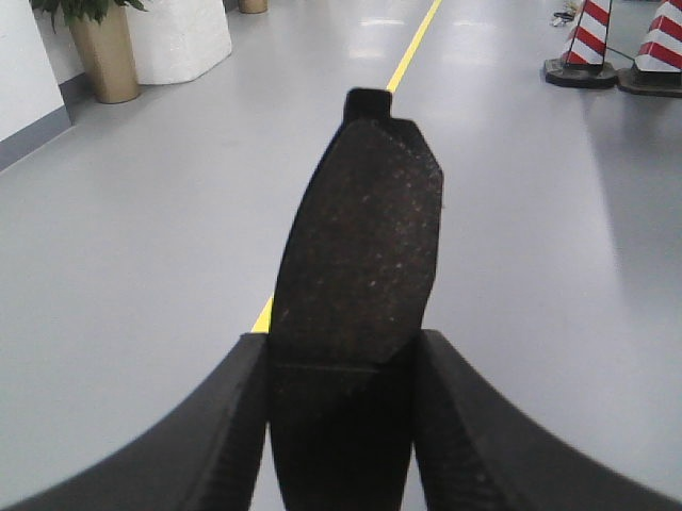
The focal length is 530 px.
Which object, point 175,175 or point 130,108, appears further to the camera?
point 130,108

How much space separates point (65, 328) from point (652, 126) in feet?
8.756

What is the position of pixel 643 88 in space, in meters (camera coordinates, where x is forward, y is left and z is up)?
(2.894, -1.657, 0.819)

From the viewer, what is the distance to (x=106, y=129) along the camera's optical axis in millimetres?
2712

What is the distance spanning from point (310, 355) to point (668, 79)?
3.440 meters

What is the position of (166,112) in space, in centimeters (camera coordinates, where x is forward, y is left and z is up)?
(287.1, 93.6, 68.7)

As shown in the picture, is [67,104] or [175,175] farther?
[67,104]

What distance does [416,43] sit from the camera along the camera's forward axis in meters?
3.792

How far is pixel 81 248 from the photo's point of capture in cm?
187.0

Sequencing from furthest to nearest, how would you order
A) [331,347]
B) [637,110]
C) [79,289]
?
[637,110], [79,289], [331,347]

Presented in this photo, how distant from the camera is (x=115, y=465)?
7.7cm

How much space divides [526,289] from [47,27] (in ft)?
8.468

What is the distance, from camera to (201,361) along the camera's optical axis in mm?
1431

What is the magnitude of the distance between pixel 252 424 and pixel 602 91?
10.924 ft

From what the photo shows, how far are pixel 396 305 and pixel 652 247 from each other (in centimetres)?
198.7

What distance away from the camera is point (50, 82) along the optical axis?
2.493m

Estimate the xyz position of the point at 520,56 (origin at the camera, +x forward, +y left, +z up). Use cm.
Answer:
(348.1, -119.0, 119.7)

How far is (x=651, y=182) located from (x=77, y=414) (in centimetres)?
219.7

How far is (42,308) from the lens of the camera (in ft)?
5.333

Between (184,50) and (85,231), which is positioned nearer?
(85,231)

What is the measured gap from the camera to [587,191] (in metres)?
2.115

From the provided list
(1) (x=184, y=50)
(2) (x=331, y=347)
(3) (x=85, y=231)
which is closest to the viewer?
(2) (x=331, y=347)

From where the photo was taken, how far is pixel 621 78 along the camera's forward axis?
9.912ft
